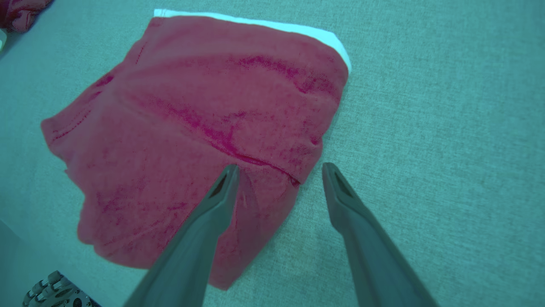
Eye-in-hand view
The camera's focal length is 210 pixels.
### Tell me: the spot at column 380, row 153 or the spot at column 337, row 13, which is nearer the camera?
That's the spot at column 380, row 153.

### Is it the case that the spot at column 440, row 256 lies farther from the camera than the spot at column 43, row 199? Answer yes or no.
No.

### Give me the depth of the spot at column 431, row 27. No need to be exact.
150 millimetres or so.

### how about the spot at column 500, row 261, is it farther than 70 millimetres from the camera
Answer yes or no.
Yes.

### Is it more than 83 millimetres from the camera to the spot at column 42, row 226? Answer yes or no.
Yes.

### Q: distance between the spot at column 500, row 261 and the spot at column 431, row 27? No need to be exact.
Around 159 millimetres.

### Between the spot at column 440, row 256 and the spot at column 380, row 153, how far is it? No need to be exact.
They're about 67 millimetres apart.

